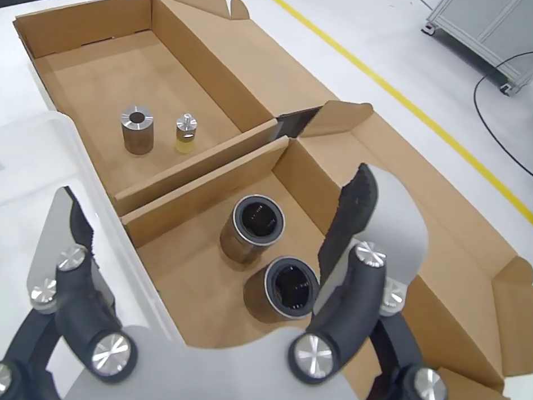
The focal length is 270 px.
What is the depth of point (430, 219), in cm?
40.0
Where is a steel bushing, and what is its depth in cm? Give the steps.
Position in the image: (137, 129)
Edges: (136, 107), (139, 155)
Size in pixels = √((139 - 136)² + (155 - 107)²) = 48 px
True size ≈ 6.0 cm
Depth = focal length · true size / size in pixels = 270 · 6.0 / 48 = 33.8 cm
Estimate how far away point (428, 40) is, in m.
2.284
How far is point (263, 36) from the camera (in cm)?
58.6
